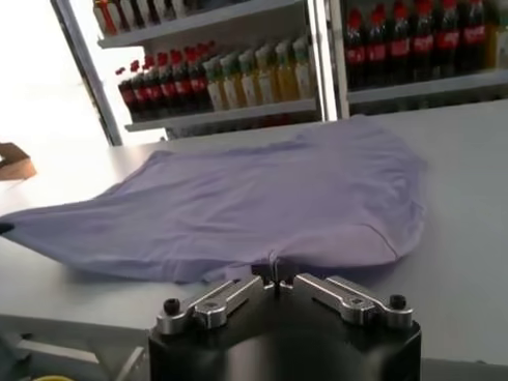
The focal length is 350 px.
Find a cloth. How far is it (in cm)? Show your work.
Pixel: (272, 198)
Edge pixels: (13, 228), (423, 185)
Size in the image = √((423 - 13)² + (228 - 185)²) = 412 px
Actual size ≈ 54.2 cm
Distance = focal length × actual size / size in the image = 350 × 54.2 / 412 = 46.0 cm
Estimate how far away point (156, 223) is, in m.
0.50
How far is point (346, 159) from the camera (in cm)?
55.8
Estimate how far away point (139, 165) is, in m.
0.78
